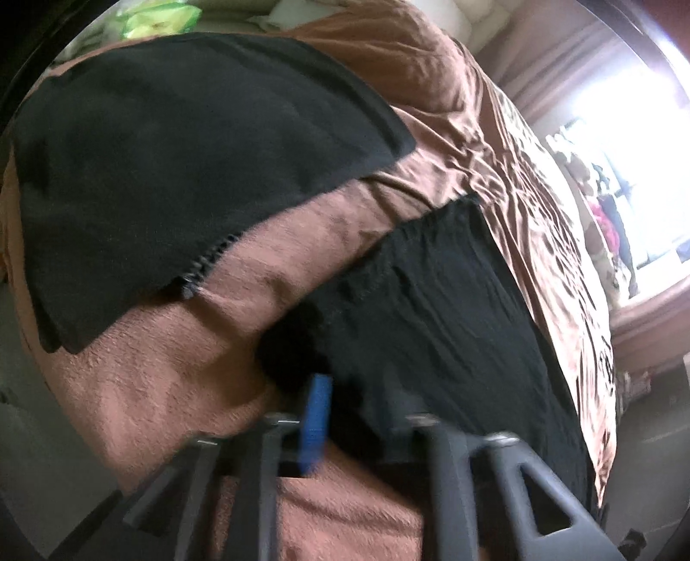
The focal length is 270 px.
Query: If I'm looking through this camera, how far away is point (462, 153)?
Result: 34.8 centimeters
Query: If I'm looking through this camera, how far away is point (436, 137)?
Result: 31.8 centimeters
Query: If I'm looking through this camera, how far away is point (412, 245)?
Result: 18.1 centimeters
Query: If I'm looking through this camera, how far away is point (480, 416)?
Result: 16.8 centimeters
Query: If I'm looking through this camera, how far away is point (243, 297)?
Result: 11.8 centimeters
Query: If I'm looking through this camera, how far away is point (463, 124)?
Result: 35.8 centimeters
